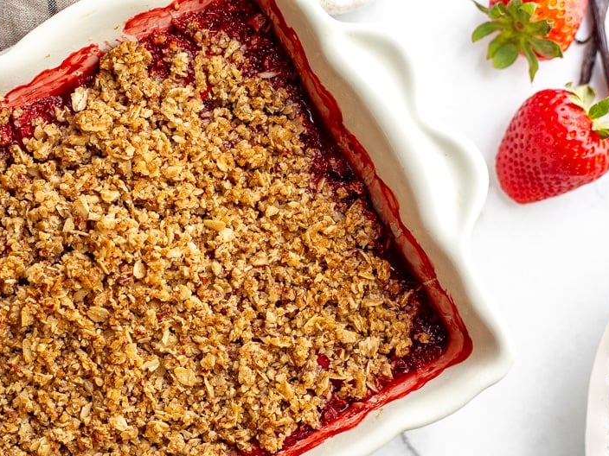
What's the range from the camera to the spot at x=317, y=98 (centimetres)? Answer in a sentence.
From the viewpoint of this photo, the spot at x=317, y=98 is 49.6 cm away.
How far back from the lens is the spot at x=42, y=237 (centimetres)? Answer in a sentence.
From where the picture was taken, the spot at x=42, y=237 is about 47.7 cm away.
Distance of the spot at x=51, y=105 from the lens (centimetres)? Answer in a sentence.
The spot at x=51, y=105 sits 48.8 cm from the camera.
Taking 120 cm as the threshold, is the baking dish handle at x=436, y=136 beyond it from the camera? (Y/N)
N
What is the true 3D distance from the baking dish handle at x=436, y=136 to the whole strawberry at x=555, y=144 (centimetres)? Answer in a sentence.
A straight line from the baking dish handle at x=436, y=136 to the whole strawberry at x=555, y=144 would be 8.1 cm long.
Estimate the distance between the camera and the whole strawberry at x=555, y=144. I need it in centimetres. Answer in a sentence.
From the viewpoint of this photo, the whole strawberry at x=555, y=144 is 53.7 cm away.
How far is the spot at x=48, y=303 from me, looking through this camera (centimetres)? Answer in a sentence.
The camera sees the spot at x=48, y=303 at a depth of 47.4 cm.
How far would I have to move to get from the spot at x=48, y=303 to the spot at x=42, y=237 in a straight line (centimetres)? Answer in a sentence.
The direct distance between the spot at x=48, y=303 and the spot at x=42, y=237 works out to 2.4 cm.
